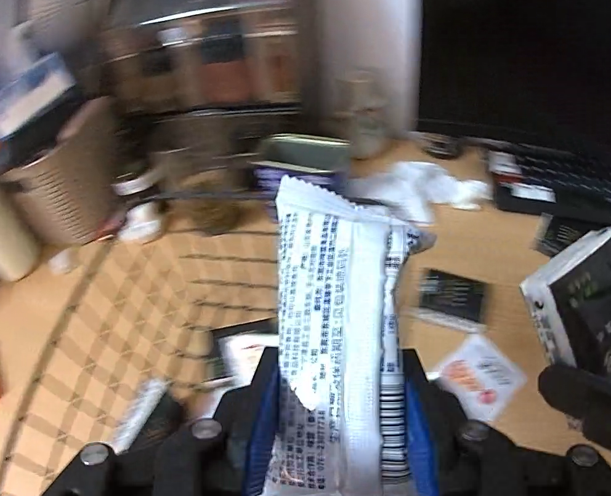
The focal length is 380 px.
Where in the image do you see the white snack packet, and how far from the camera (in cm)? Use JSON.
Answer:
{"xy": [340, 333], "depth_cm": 10.2}

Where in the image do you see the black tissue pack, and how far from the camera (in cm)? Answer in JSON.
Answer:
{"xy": [593, 303], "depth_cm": 9.8}

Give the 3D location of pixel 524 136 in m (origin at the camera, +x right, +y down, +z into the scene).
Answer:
(0.217, -0.115, 0.322)

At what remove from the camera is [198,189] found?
0.378 metres

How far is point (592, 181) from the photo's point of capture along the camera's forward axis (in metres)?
0.380

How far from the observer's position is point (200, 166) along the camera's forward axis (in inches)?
14.40

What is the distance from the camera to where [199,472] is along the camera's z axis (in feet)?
0.208

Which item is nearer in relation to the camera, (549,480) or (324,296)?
(549,480)

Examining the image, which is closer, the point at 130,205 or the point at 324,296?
the point at 324,296

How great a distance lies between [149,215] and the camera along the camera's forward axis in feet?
1.384

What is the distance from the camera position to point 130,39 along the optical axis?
0.348 m

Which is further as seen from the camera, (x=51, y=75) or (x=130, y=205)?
(x=130, y=205)

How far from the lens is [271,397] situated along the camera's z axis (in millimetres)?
95

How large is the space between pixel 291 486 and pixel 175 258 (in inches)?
13.65

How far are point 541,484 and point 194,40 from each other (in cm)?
42.3

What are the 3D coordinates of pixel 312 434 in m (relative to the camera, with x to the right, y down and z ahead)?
(0.001, 0.051, 0.094)

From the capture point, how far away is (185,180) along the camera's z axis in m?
0.366

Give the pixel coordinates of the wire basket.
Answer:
(106, 308)

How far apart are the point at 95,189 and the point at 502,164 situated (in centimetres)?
50.7

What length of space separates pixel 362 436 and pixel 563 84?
0.354 metres

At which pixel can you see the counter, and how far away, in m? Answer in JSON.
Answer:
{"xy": [513, 333], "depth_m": 0.293}
